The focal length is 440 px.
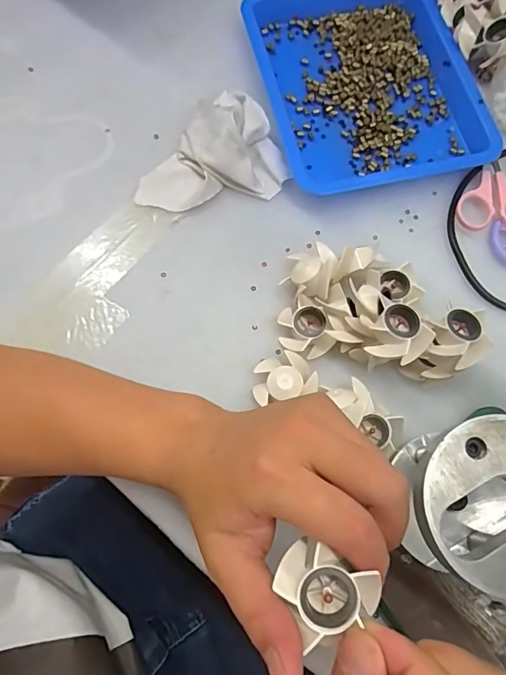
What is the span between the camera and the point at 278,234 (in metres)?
0.35

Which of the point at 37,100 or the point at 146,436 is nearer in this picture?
the point at 146,436

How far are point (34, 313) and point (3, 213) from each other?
8.3 cm

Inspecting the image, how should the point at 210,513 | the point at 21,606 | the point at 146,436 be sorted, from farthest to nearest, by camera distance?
the point at 21,606 → the point at 146,436 → the point at 210,513

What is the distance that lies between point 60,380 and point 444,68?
0.40 meters

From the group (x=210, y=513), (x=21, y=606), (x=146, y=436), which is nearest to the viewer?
(x=210, y=513)

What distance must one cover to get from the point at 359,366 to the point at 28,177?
0.30 m

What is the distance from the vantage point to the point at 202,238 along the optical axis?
14.08 inches

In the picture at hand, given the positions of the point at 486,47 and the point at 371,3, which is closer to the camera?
the point at 486,47

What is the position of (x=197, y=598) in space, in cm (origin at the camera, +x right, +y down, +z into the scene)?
(-5.0, 24.6, 41.8)

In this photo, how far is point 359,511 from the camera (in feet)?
0.58

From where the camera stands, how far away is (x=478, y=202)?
34.5cm

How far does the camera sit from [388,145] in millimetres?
369

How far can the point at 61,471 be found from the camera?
0.28 meters

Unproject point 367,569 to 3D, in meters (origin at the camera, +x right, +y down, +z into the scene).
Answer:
(0.047, 0.095, 0.176)

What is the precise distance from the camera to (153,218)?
360 millimetres

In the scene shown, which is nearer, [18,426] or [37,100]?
[18,426]

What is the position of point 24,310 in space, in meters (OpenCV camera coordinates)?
(-0.165, -0.019, 0.341)

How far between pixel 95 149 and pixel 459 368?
0.33 meters

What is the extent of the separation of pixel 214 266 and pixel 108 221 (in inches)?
3.55

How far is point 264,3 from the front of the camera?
39.9cm

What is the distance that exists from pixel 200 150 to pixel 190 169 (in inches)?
0.85

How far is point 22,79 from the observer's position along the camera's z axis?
1.330 feet
